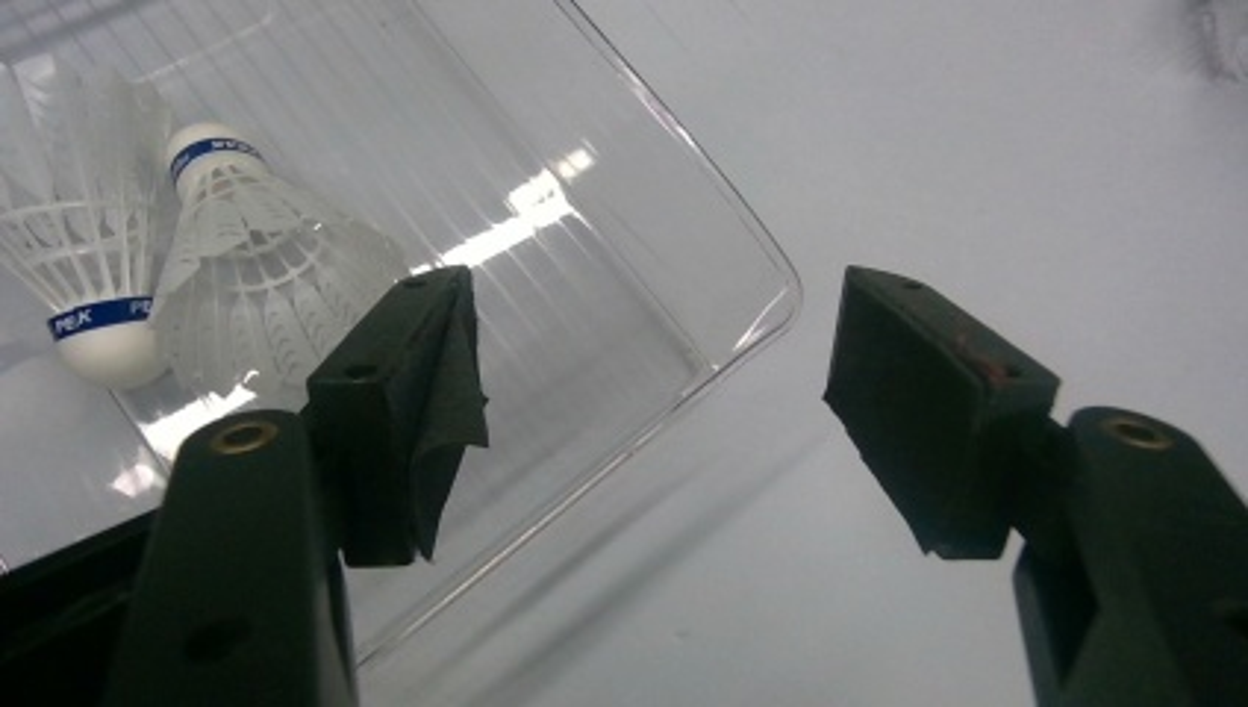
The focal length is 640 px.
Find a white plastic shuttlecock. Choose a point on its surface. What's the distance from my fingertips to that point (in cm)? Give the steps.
Where the fingertips would meet: pixel (653, 326), depth ≈ 10.8 cm
White plastic shuttlecock: pixel (80, 184), depth ≈ 16.1 cm
Forward = object depth - fingertip depth = 16.1 - 10.8 = 5.3 cm
Right of the fingertips ≈ -14.3 cm
Down from the fingertips ≈ -3.9 cm
Straight-line distance = √(forward² + right² + down²) = √(5.3² + (-14.3)² + (-3.9)²) = 15.7 cm
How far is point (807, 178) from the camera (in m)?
0.242
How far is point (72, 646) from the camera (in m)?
0.060
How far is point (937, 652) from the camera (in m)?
0.206
